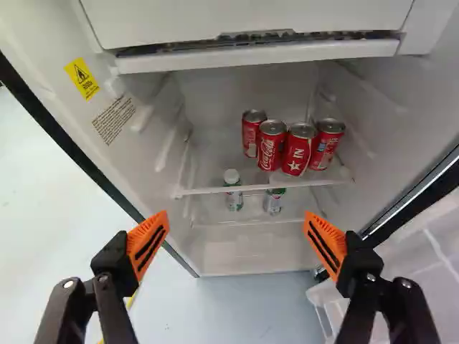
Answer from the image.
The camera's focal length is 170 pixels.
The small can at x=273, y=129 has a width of 5 cm.
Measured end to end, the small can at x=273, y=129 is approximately 11 cm.
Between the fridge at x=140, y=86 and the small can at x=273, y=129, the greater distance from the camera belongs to the small can.
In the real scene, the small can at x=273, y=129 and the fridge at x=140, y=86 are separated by 24 cm, point to point.
